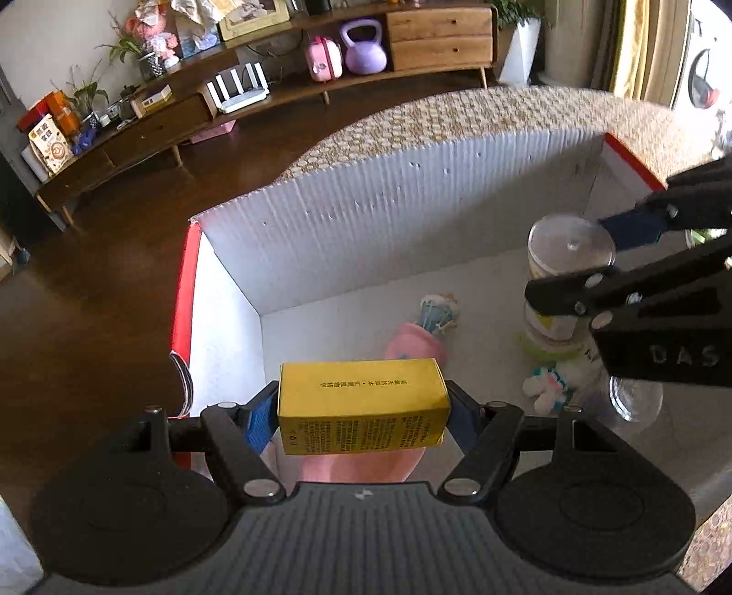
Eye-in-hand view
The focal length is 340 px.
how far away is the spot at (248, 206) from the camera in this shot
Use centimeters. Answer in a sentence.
Relative to the camera, the spot at (248, 206) sits at a depth of 18.2cm.
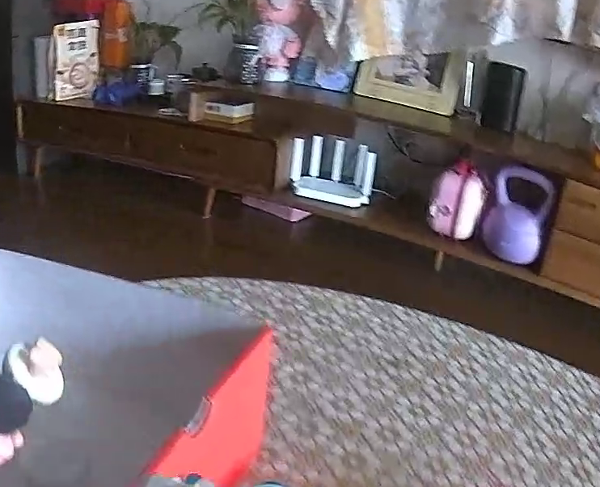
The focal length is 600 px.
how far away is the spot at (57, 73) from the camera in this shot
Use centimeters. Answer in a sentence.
Relative to the camera, the spot at (57, 73) sits at a depth of 218.5cm.
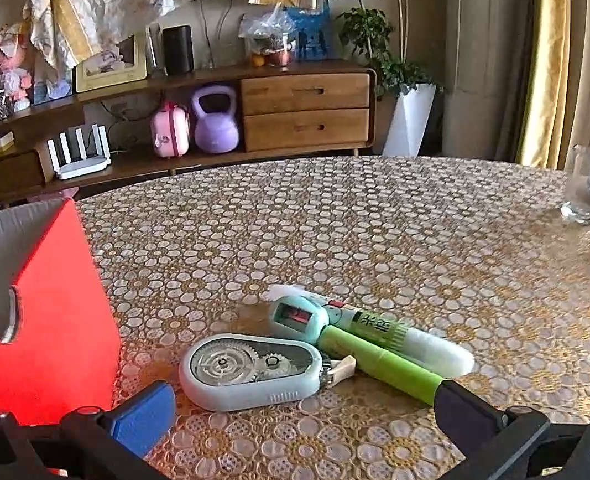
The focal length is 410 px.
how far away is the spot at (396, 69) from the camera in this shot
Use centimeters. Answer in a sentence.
Relative to the camera, the spot at (396, 69) sits at a depth of 156.6cm.
